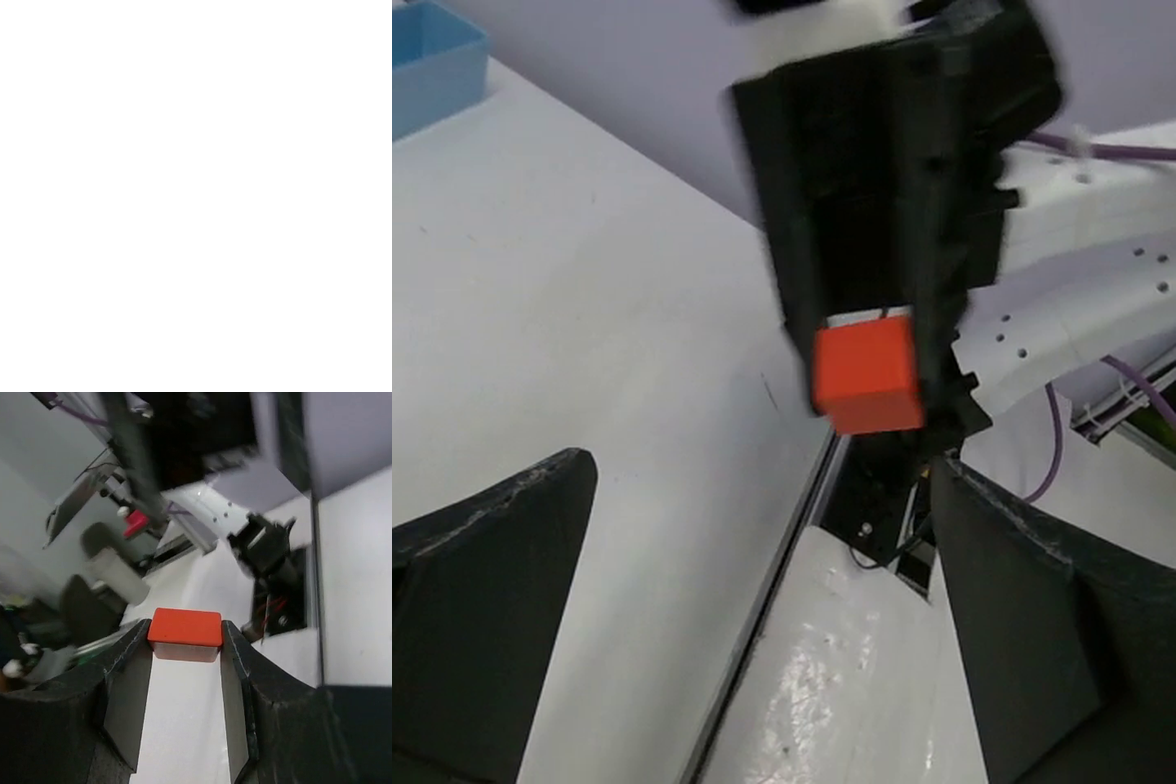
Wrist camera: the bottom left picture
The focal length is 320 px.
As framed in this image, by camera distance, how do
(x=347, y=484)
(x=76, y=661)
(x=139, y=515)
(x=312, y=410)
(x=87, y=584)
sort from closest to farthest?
(x=312, y=410) → (x=347, y=484) → (x=76, y=661) → (x=139, y=515) → (x=87, y=584)

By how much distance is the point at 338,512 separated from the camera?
63.7cm

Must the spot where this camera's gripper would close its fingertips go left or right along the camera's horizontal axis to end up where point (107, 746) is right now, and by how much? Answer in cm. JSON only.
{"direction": "left", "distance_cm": 1.7}

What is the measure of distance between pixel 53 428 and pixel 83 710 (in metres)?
2.94

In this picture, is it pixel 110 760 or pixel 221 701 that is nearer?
pixel 110 760

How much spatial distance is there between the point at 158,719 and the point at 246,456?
491 millimetres

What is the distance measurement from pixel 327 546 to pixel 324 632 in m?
0.20

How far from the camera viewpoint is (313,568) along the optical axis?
0.57 metres

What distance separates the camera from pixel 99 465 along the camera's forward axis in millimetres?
849

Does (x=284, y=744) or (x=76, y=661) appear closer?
(x=284, y=744)

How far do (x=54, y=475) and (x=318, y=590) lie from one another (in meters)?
2.69

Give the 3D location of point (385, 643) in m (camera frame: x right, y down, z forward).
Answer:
(0.237, 0.070, 0.396)

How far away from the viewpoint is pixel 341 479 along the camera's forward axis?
71.6 cm

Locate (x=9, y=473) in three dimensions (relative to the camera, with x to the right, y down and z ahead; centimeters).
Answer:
(-146.3, -89.9, 249.4)

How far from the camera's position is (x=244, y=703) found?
6.5 cm

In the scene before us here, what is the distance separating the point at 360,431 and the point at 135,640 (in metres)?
0.72

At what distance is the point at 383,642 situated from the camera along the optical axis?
39.9 cm

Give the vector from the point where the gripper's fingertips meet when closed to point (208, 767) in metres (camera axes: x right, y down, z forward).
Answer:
(0.022, 0.232, 0.296)

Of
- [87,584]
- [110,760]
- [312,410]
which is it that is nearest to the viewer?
[110,760]

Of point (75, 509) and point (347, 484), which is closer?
point (347, 484)

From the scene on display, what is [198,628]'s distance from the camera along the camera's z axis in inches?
5.10

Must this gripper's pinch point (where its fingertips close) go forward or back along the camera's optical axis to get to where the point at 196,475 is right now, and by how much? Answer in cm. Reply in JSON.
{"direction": "forward", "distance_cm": 9.1}

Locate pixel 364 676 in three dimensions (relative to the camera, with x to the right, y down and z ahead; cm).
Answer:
(20.5, 10.8, 38.6)

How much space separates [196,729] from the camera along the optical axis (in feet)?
1.66

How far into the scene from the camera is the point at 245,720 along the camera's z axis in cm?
6.4

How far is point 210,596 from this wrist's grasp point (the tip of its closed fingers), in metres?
0.59

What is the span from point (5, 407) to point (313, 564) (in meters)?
2.75
